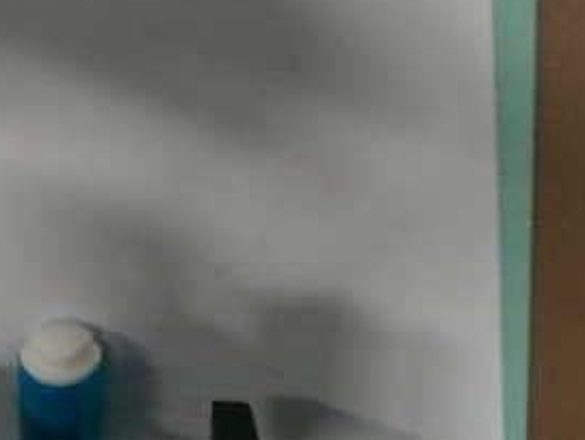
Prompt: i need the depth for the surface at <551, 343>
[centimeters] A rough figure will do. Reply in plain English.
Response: The z-distance from the camera to the surface at <551, 343> is 18 cm.

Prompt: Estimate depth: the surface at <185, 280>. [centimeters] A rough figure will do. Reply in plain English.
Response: From the lens, the surface at <185, 280> is about 16 cm away.

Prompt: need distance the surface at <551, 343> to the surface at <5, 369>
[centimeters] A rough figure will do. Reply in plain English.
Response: The actual distance between the surface at <551, 343> and the surface at <5, 369> is close to 11 cm.

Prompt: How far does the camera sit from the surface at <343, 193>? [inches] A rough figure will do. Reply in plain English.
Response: The surface at <343, 193> sits 6 in from the camera.

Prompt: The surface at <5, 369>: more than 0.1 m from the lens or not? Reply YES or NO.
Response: YES.

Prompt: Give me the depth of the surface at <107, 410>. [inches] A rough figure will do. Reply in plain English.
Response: The depth of the surface at <107, 410> is 7 in.

